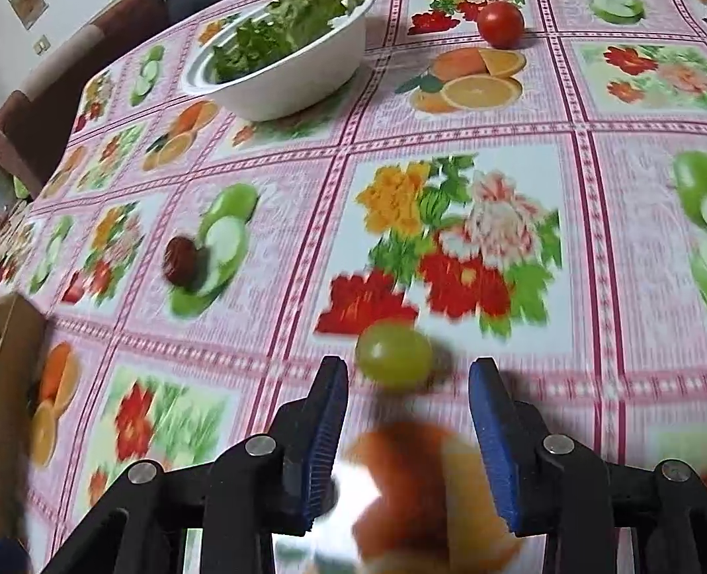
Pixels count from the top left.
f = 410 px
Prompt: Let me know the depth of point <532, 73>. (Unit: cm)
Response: 19.9 centimetres

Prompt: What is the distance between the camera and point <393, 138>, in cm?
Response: 20.5 centimetres

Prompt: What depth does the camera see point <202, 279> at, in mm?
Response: 205 millimetres

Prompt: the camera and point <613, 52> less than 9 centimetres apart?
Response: no

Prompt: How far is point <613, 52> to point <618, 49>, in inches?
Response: 0.3 inches

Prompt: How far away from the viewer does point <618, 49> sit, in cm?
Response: 18.8 centimetres

